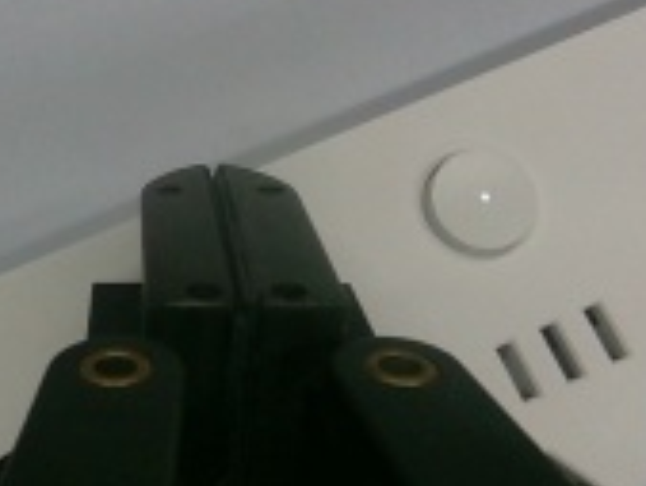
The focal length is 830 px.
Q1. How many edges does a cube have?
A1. A cube has 12 edges.

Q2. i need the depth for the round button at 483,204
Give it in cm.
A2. It's about 11.8 centimeters away.

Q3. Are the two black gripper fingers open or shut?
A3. The two fingers are shut, with only a thin gap between them.

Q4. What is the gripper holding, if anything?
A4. Nothing that can be seen

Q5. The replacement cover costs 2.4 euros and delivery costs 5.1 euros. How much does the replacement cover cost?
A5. The replacement cover costs 2.4 euros.

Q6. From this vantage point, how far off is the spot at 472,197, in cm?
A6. 11.8 centimeters, roughly.

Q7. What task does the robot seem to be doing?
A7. It may be getting ready to press the round white button, though the photo alone doesn't make this certain.

